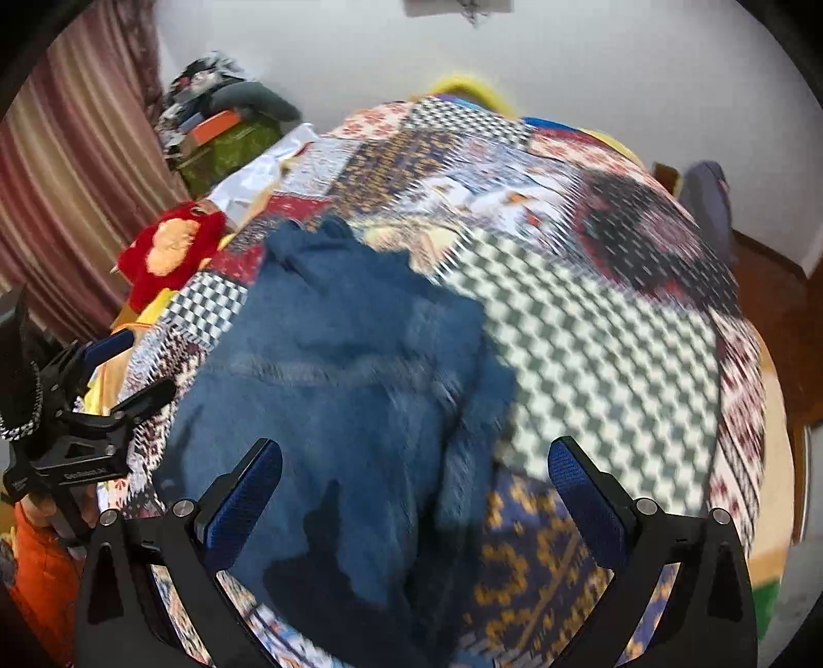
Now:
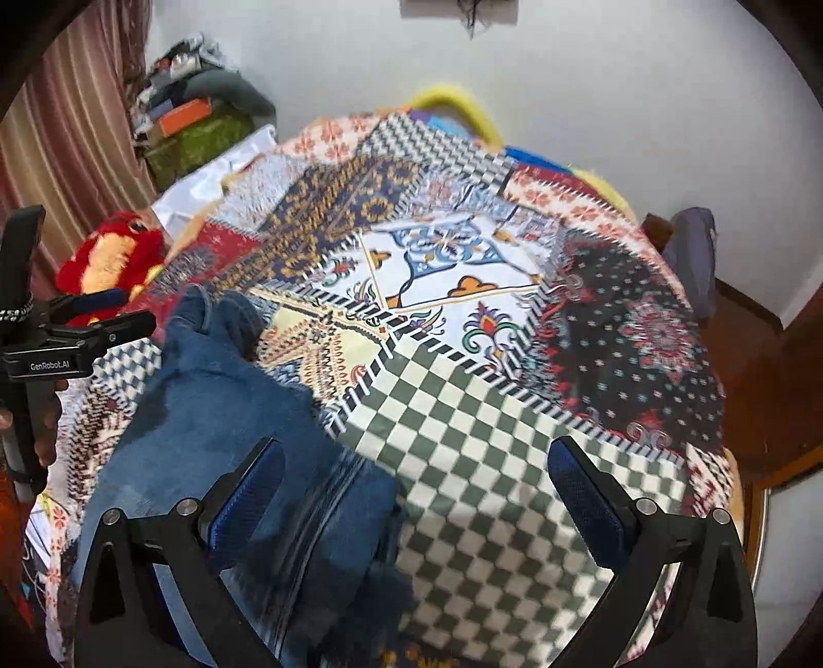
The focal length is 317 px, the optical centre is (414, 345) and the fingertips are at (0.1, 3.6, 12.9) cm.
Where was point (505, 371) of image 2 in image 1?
[554, 251]
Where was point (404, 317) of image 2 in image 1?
[473, 217]
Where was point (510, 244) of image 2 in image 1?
[541, 176]
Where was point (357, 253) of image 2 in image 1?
[424, 189]
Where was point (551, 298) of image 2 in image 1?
[578, 207]
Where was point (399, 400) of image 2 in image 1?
[480, 269]
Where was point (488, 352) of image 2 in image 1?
[539, 239]
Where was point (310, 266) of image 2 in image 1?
[386, 202]
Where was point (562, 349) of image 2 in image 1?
[592, 237]
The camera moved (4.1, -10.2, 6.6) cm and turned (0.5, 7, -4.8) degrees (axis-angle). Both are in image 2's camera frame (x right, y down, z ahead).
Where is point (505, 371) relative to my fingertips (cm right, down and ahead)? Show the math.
Match in image 1: (554, 251)
Lens distortion: too large to triangulate
Depth by eye ≈ 23.4 cm
Right of the camera ≈ 6.9 cm
Down from the camera ≈ 2.0 cm
From the fingertips = (right, down, depth) − fingertips = (6.9, 2.0, 23.4) − (0.1, 3.6, 12.9) = (6.8, -1.6, 10.5) cm
Between the fingers? no
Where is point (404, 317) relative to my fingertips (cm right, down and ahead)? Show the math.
Match in image 1: (473, 217)
Lens distortion: too large to triangulate
Depth by eye ≈ 23.9 cm
Right of the camera = (x − centre x) × depth ÷ focal length = (404 − 414) × 23.9 ÷ 317 = -0.8 cm
Down from the camera = (y − centre y) × depth ÷ focal length = (317 − 345) × 23.9 ÷ 317 = -2.1 cm
From the fingertips = (right, down, depth) − fingertips = (-0.8, -2.1, 23.9) − (0.1, 3.6, 12.9) = (-0.9, -5.7, 11.0) cm
Between the fingers? no
